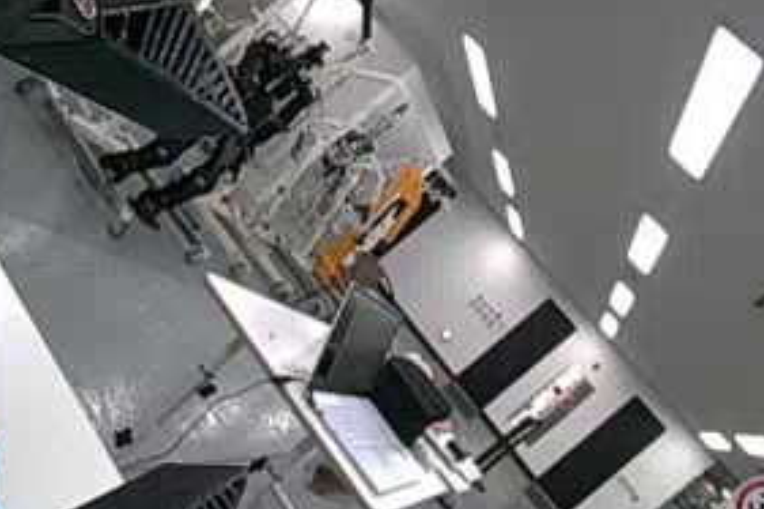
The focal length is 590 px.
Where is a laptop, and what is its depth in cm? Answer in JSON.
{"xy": [368, 319], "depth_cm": 129.7}
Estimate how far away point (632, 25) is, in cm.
322.9
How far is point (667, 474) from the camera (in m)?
8.91
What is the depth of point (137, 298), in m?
2.54
